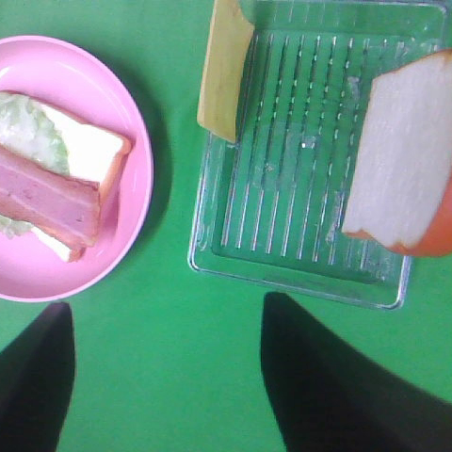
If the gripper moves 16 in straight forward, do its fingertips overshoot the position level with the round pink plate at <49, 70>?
yes
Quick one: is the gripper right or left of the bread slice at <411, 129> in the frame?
left
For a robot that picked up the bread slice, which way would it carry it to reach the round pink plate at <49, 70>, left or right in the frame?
left
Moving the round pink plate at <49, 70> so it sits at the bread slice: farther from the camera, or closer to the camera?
closer
